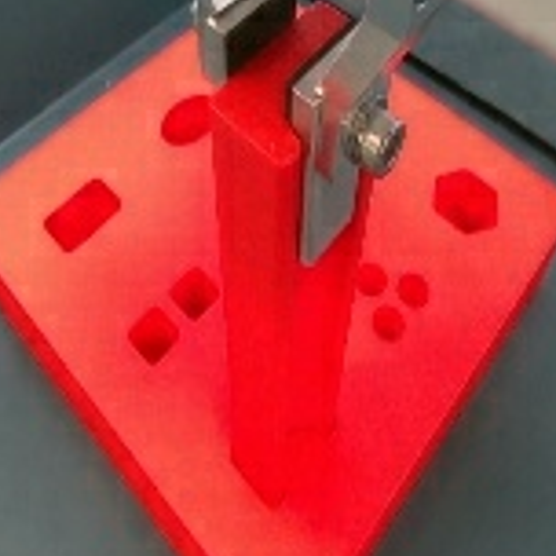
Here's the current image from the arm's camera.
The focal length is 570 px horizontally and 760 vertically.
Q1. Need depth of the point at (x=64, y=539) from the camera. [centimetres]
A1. approx. 25.1 centimetres

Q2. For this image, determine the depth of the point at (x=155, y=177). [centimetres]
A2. approx. 29.5 centimetres

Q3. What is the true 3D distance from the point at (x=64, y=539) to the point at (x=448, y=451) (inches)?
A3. approx. 7.3 inches

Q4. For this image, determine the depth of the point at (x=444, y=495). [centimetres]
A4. approx. 27.2 centimetres

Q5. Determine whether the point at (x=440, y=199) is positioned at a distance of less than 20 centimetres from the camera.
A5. no

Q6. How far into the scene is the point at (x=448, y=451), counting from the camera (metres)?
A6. approx. 0.283 metres

